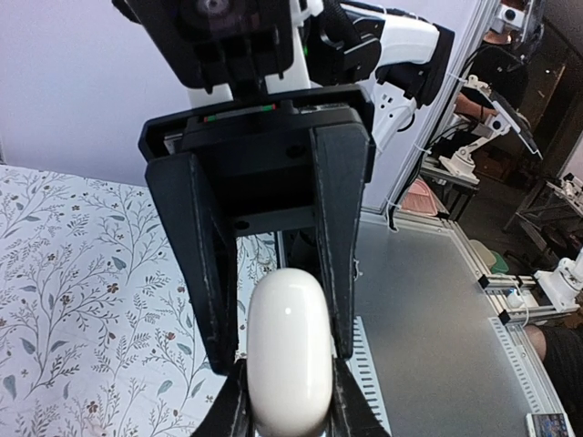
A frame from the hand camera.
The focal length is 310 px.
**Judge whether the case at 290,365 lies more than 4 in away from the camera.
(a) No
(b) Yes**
(a) No

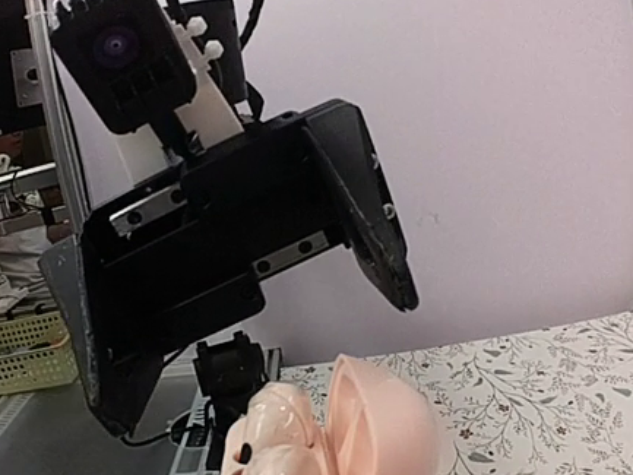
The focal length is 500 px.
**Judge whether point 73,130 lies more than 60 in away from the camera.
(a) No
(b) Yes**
(a) No

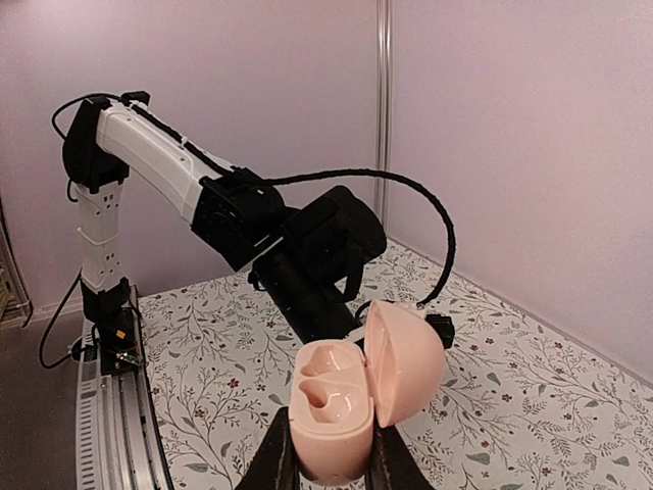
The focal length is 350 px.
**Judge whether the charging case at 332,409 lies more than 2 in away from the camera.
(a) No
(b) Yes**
(b) Yes

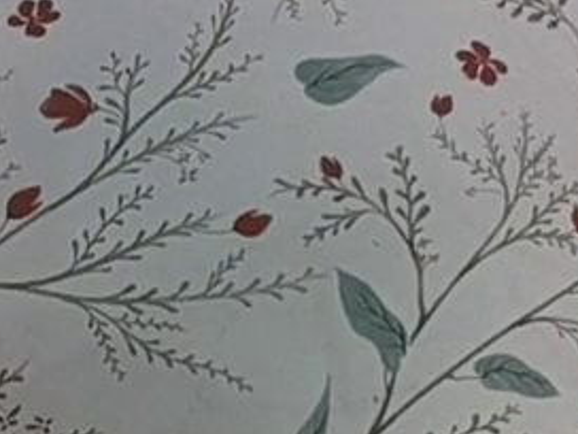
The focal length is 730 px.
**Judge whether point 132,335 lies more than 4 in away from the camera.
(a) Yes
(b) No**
(a) Yes

